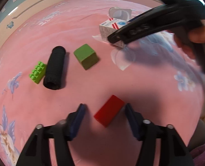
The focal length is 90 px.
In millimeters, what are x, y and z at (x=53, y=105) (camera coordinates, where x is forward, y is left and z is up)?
(117, 79, -37)

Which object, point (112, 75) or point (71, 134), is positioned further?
point (112, 75)

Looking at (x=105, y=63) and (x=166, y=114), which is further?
(x=105, y=63)

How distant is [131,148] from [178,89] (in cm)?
12.8

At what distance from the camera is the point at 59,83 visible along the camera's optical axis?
12.3cm

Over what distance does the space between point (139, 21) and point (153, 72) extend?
0.10m

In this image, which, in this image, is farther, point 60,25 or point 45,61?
point 60,25

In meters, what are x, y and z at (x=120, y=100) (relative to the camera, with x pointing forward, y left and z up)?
(0.102, -0.022, -0.022)

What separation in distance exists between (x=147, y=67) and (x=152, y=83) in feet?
0.10

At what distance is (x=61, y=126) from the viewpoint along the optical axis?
0.224 ft

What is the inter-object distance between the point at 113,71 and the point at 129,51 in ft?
0.18

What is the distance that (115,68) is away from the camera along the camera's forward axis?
0.462 ft

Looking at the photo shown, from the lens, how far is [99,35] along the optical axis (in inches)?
7.36

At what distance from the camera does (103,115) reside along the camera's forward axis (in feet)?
0.31

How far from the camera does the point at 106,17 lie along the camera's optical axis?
0.24 meters

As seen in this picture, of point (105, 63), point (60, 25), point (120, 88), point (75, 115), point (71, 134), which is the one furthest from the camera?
point (60, 25)

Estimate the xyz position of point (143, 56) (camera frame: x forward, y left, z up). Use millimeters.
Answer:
(145, -78, 50)

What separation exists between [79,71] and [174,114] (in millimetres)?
179

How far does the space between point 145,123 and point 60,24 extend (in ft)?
1.29

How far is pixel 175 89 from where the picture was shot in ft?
0.36

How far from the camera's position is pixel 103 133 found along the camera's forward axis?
98mm

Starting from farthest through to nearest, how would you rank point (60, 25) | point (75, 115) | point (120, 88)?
1. point (60, 25)
2. point (120, 88)
3. point (75, 115)

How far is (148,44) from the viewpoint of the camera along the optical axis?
0.519 feet
